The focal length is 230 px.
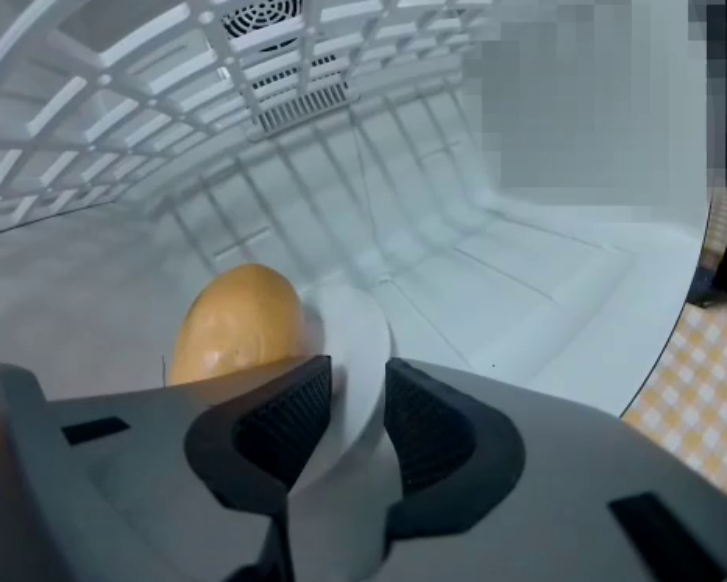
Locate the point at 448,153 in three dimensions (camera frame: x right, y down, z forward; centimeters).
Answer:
(8.9, -13.7, 20.7)

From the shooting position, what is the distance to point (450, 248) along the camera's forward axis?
0.661ft

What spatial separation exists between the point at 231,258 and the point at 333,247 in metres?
0.095

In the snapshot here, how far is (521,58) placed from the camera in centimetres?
11.4

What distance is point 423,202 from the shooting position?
8.80 inches

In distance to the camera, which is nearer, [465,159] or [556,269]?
[556,269]

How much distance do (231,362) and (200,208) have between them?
14.2 cm

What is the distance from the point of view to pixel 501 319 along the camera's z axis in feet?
0.422

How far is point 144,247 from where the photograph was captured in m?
0.158

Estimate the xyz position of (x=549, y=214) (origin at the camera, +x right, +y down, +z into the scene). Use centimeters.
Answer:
(17.1, -6.2, 17.6)

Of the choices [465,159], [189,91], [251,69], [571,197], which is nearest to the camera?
[251,69]

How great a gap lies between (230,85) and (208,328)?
0.122 metres

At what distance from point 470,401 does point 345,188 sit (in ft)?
0.612

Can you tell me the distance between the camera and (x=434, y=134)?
195 mm

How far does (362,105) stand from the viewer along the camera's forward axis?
16.7 centimetres

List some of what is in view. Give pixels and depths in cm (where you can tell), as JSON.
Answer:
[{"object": "fridge", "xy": [557, 281], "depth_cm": 12.7}, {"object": "plate", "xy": [356, 320]}]

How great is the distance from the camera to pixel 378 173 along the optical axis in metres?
0.200

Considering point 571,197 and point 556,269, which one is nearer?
point 556,269
